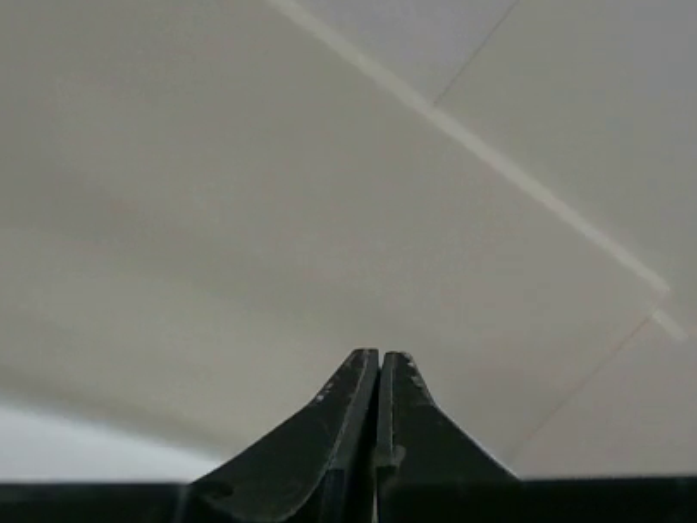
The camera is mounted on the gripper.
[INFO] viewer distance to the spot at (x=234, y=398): 0.899 meters
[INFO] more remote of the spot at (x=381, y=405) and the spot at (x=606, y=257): the spot at (x=606, y=257)
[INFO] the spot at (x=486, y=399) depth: 1.034 meters
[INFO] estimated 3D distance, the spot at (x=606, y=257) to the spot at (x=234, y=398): 0.537 meters
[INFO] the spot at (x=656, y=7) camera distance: 0.694 meters
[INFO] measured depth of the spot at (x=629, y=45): 0.713 meters
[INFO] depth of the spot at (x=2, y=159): 0.647 meters
